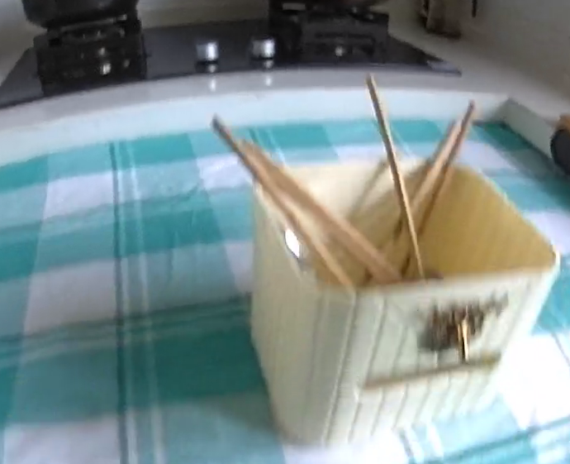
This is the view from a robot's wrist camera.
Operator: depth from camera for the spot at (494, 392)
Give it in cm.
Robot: 33.7
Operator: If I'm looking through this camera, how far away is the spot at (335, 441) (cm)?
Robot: 28.8
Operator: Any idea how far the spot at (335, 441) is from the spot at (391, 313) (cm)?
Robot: 10.4
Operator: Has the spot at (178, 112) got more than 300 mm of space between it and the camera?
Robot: yes
